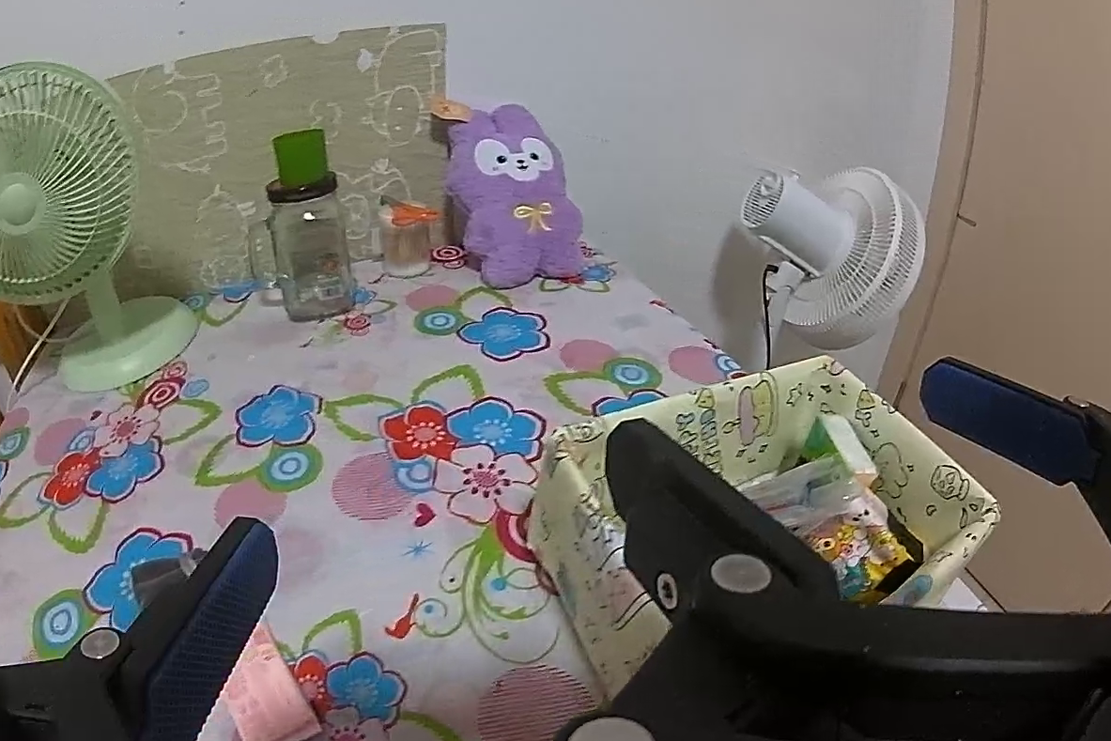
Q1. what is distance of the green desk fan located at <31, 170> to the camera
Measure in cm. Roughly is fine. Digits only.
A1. 32

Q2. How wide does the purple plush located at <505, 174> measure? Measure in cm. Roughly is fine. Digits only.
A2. 12

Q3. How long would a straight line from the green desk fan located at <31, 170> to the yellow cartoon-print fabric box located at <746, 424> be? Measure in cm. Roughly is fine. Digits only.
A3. 53

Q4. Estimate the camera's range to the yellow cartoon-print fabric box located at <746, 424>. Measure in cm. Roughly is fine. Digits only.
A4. 31

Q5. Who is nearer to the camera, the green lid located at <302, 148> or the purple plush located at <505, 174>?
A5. green lid

